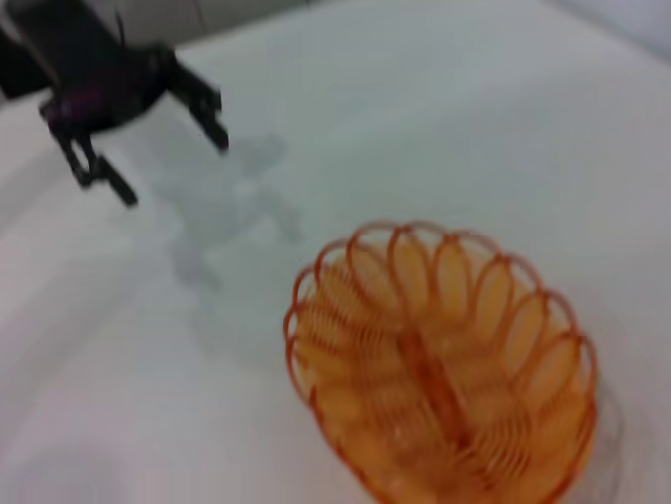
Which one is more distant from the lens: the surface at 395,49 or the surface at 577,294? The surface at 395,49 sits farther back.
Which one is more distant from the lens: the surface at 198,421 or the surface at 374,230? The surface at 374,230 sits farther back.
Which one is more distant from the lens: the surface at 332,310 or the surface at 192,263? The surface at 192,263 sits farther back.
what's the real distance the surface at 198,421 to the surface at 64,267 approx 205 mm
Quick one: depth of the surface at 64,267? The surface at 64,267 sits about 498 mm away.
